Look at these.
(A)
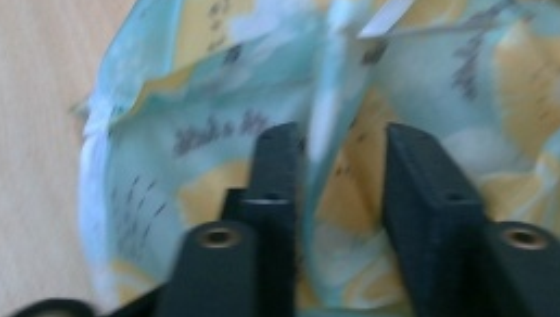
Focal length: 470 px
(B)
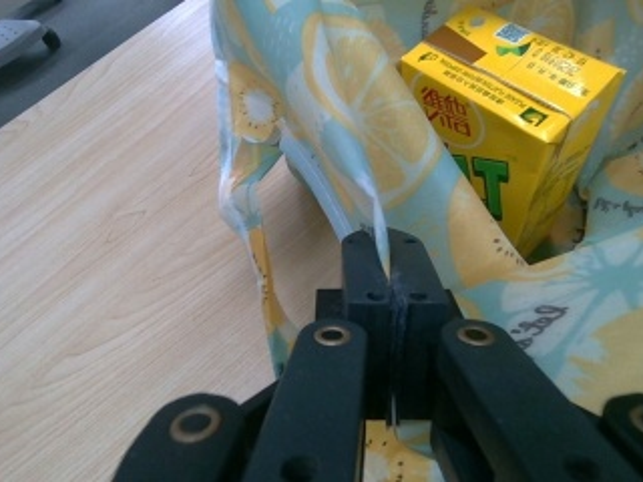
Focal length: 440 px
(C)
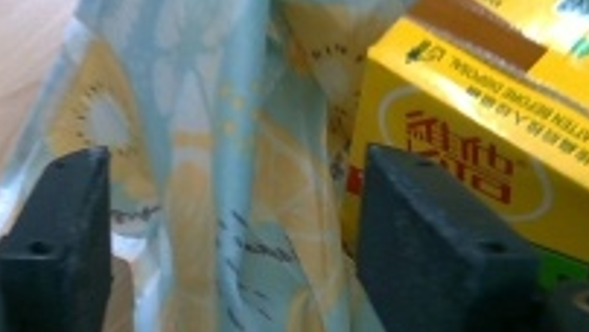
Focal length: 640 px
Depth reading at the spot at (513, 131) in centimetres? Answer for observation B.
13.8 cm
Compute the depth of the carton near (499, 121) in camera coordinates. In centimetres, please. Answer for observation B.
14.0 cm
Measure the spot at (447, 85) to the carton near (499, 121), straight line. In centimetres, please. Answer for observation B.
2.2 cm
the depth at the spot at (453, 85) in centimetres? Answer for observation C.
11.7 cm
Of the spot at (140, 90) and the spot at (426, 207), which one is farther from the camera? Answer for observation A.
The spot at (140, 90)
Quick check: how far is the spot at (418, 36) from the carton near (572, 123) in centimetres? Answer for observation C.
3.0 cm
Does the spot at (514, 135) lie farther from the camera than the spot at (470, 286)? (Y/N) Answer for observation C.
Y
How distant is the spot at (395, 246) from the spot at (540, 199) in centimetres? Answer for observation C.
3.8 cm
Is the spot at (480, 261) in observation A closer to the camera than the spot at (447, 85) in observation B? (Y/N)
Y
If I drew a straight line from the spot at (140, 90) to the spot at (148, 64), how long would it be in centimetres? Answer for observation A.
0.8 cm
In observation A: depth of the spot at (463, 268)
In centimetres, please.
7.4 cm
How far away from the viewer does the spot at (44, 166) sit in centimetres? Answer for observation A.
14.6 cm
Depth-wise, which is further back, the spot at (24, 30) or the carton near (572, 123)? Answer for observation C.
The spot at (24, 30)
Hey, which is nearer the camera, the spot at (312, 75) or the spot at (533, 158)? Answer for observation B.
The spot at (312, 75)
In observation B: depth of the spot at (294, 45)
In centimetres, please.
10.2 cm
